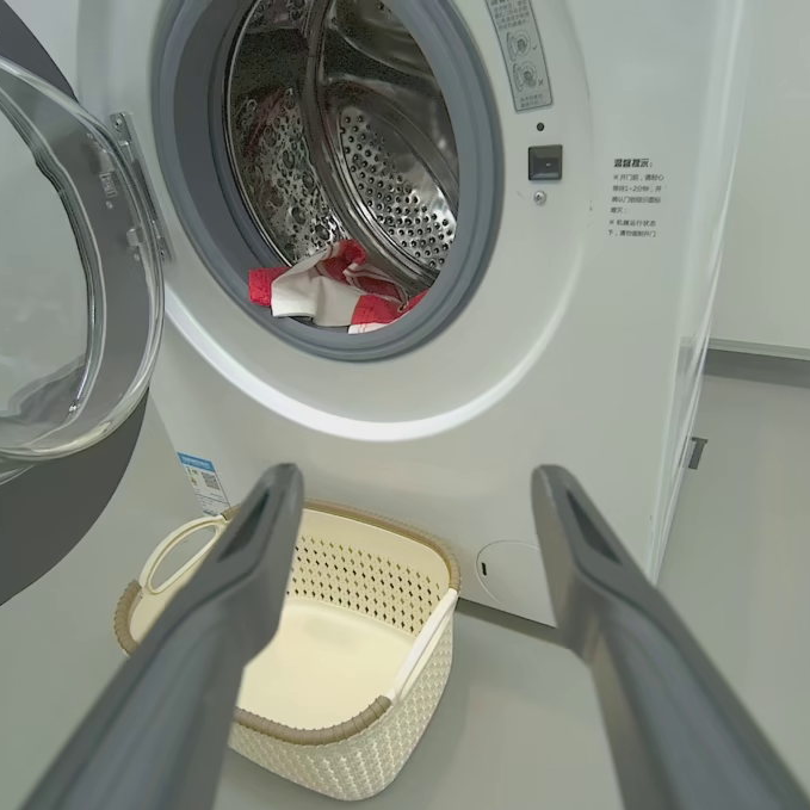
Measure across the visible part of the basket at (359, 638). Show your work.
Real size ~ 24.0 cm
Edges: (305, 786), (401, 526)
Size in the image = sqrt((401 - 305)**2 + (786 - 526)**2) = 277 px
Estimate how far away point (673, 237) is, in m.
0.341
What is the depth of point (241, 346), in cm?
59.3
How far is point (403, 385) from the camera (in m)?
0.521
